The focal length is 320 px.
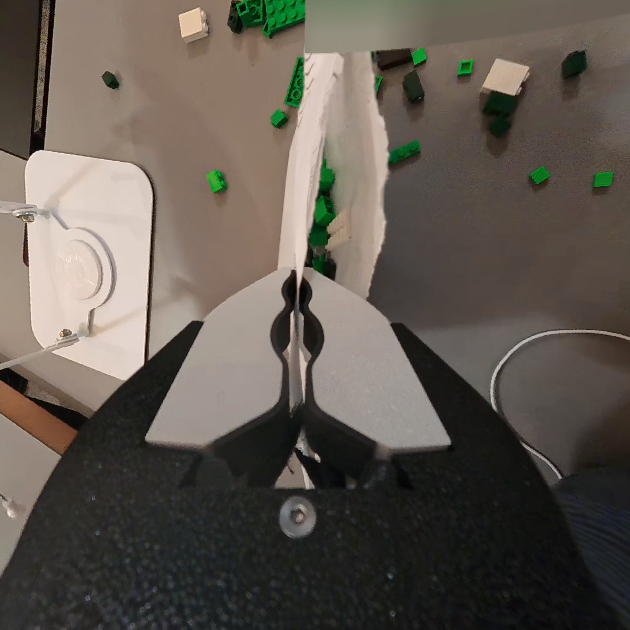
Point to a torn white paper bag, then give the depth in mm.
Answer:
(350,177), 123 mm

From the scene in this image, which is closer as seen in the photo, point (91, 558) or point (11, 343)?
point (91, 558)

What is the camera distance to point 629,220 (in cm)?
20.3

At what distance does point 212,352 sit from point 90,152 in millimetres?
330

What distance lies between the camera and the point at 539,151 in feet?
0.671

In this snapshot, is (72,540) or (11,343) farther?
(11,343)

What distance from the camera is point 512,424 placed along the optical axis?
252 mm

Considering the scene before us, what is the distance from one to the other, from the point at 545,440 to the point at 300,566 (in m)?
0.267

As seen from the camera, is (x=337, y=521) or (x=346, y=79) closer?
(x=337, y=521)

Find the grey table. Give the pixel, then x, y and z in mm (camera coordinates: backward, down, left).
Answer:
[144,49], at (-250, -230, 148)

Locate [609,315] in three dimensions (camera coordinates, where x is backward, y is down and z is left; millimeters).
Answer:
(-219, -2, -187)

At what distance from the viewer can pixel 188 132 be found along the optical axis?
26.0 centimetres

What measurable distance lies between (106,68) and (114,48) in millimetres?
18

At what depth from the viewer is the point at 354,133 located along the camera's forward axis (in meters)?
0.115

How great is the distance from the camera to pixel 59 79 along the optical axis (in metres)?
0.278

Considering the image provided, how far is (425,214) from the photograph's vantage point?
0.230m

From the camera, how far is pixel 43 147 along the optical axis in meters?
0.313

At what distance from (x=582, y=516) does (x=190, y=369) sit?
0.738 feet

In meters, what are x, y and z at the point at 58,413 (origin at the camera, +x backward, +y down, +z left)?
(-0.394, 0.123, 0.328)
